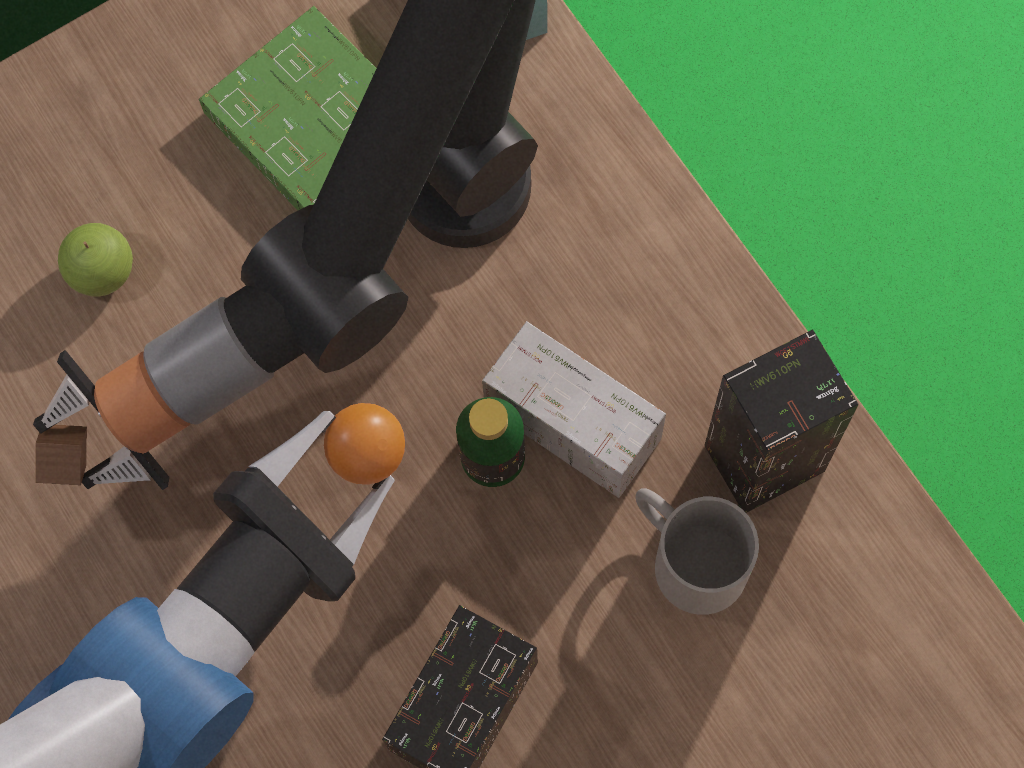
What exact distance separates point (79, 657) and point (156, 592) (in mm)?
222

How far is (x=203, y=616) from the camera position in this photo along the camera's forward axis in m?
1.407

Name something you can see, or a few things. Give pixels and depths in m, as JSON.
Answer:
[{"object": "box", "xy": [462, 695], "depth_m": 1.497}]

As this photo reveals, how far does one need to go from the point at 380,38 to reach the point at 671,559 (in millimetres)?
540

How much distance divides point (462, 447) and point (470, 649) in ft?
0.527

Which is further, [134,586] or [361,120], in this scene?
[134,586]

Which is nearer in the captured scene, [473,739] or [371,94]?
[371,94]

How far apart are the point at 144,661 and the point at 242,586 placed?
0.295 feet

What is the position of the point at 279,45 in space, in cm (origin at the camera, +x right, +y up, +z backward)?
(-20.5, 29.8, -171.6)

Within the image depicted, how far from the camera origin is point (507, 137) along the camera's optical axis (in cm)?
156.2

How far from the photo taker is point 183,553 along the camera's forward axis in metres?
1.610

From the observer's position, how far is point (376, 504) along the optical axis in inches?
59.59

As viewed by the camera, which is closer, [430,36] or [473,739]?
[430,36]

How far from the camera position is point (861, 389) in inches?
98.11

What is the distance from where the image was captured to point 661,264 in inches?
66.06

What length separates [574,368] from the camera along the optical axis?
1572 millimetres

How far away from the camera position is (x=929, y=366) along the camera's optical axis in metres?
2.499

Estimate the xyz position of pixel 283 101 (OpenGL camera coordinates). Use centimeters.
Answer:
(-19.9, 24.6, -169.9)
